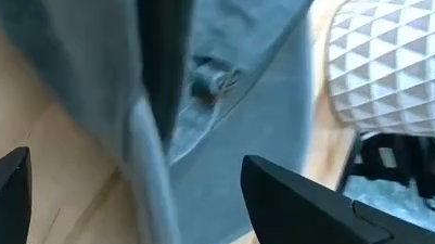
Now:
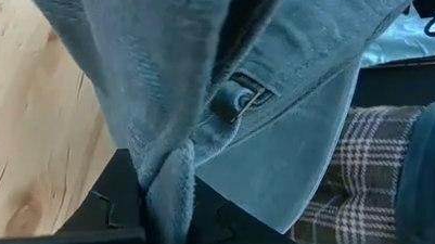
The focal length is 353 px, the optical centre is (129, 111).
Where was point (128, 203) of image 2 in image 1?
on the gripper
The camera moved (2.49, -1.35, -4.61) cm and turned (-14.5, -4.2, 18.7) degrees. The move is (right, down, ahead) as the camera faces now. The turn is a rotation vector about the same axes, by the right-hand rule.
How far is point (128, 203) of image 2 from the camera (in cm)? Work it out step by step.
Same point in image 1: it moves with the camera, so can't triangulate
Depth ≈ 7.0 cm
